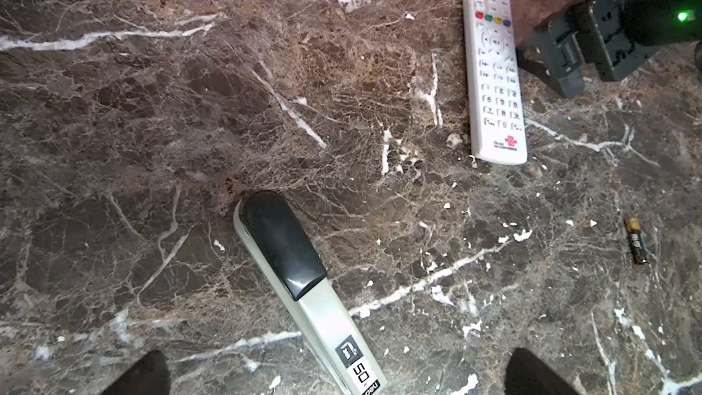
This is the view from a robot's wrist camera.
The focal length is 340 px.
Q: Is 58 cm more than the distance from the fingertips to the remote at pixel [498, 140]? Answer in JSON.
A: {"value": true}
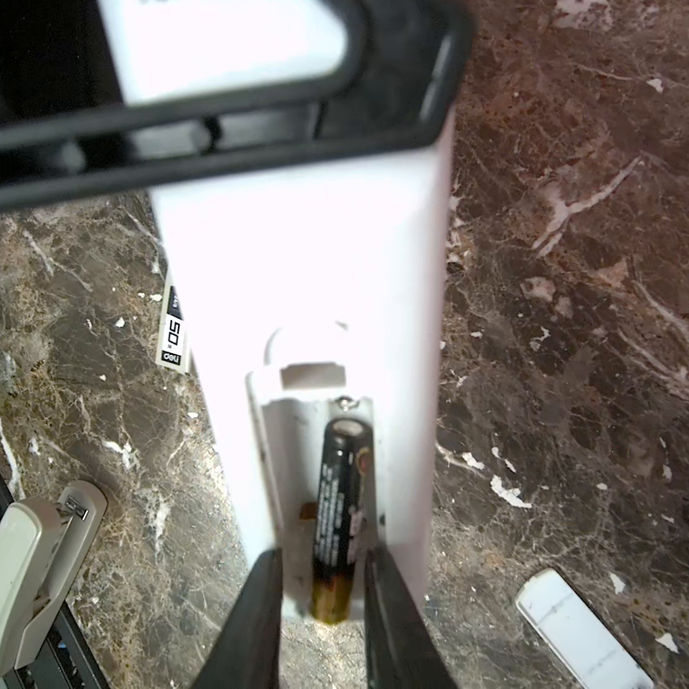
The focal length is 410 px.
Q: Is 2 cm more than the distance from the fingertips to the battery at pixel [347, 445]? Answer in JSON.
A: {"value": false}
